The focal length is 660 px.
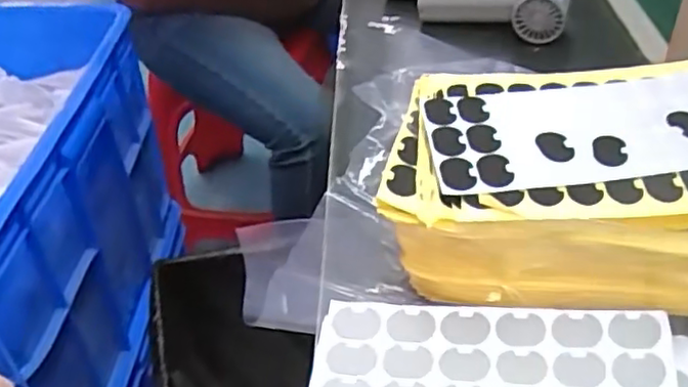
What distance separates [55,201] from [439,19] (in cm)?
44.2

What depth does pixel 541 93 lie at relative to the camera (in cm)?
43.0

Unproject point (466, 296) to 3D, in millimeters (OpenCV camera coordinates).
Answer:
(75, 63, 396)

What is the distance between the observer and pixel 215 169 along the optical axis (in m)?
1.883

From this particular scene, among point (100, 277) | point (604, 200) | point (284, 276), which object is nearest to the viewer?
point (604, 200)

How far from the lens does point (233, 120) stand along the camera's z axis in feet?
3.610

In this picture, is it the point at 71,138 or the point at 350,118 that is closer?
the point at 350,118

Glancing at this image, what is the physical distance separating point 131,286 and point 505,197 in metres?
0.703

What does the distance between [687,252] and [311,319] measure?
0.219 m

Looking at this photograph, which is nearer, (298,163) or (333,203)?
(333,203)

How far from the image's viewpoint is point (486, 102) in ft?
1.403

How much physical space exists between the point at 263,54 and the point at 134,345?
1.549 ft

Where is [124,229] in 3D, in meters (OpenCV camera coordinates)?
(-0.271, 0.045, 0.881)

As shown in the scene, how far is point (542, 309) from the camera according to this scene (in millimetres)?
377

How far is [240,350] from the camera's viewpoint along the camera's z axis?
3.257 feet

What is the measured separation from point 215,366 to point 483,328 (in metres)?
0.680

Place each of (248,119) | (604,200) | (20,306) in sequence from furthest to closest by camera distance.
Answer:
(248,119) → (20,306) → (604,200)

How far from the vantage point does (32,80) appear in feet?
3.210

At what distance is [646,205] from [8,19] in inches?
36.01

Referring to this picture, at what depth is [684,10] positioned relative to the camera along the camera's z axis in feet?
1.859

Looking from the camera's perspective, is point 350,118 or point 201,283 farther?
point 201,283

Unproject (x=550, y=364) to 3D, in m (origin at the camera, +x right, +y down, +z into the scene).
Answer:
(0.117, 0.097, 0.362)

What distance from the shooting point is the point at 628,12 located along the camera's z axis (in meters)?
0.754
